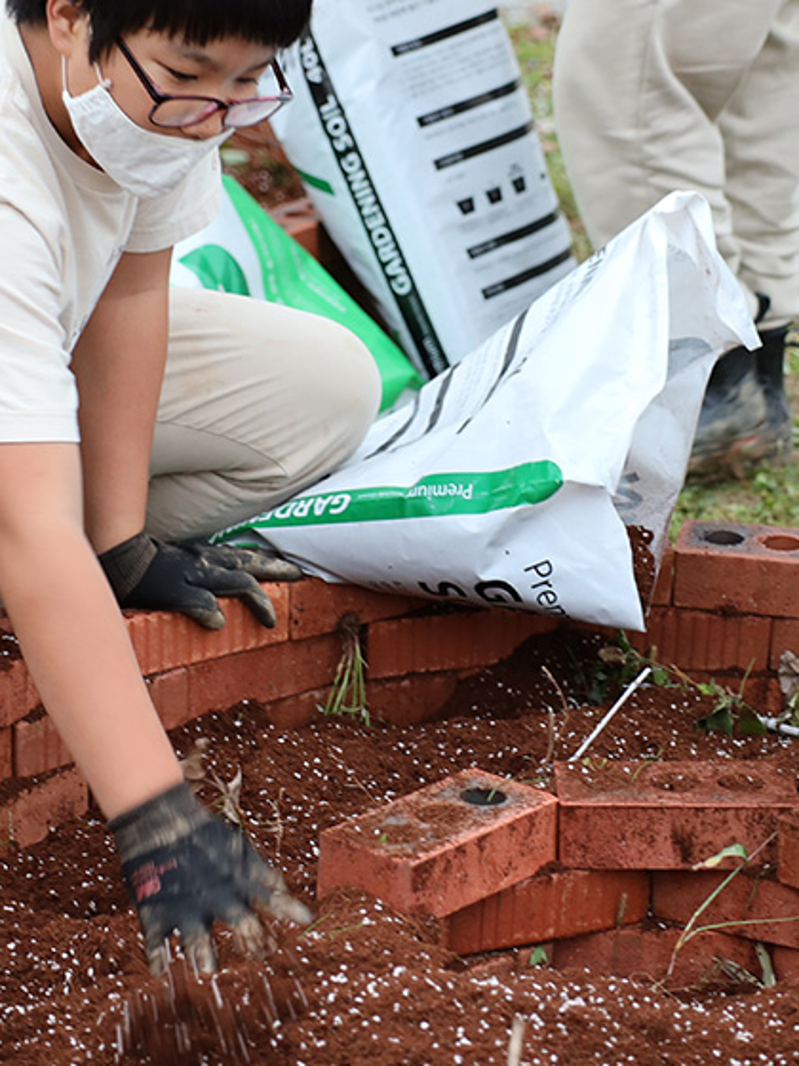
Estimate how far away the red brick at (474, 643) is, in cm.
252.3
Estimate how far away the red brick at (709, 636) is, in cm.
253.9
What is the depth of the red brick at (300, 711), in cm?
246.3
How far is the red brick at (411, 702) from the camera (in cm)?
252.0
